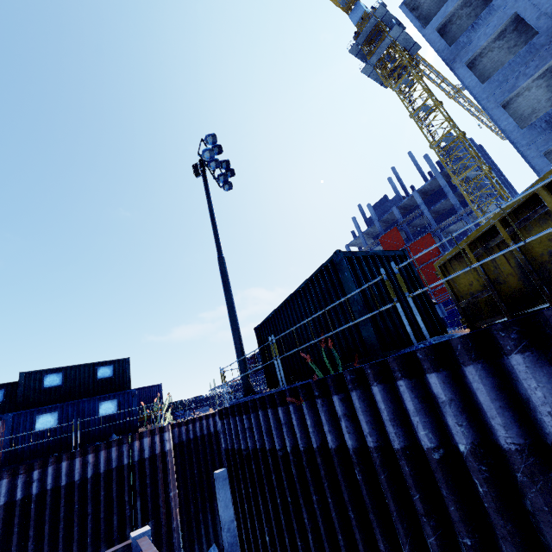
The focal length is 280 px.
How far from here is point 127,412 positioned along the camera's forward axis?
669 inches

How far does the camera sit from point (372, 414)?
4641 millimetres

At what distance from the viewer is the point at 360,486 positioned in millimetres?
4684

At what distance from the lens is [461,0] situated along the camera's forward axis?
59.0 ft

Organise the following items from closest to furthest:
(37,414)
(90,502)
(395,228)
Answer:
(90,502) → (37,414) → (395,228)

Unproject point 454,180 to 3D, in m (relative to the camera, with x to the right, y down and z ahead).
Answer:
(18.05, -9.66, 27.97)

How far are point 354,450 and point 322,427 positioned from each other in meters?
0.95

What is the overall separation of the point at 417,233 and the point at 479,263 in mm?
50679

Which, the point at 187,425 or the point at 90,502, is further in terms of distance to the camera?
the point at 187,425

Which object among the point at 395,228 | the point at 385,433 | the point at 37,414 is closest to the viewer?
the point at 385,433

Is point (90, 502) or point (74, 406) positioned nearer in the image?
point (90, 502)

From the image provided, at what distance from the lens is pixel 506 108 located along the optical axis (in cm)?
1722

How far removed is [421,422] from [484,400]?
94 cm

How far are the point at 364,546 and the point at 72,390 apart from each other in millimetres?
20220

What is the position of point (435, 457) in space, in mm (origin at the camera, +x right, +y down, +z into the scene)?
(2138, 2440, 3709)

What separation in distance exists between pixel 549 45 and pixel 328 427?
863 inches

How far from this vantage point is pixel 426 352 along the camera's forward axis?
3.84m

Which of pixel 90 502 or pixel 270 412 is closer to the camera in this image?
pixel 270 412

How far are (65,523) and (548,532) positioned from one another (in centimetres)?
1726

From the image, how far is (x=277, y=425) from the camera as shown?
6.84 meters

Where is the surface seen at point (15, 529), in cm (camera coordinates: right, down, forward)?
(-1064, 1036, 1130)

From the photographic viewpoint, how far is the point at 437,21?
749 inches

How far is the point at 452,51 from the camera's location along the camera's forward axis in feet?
59.8
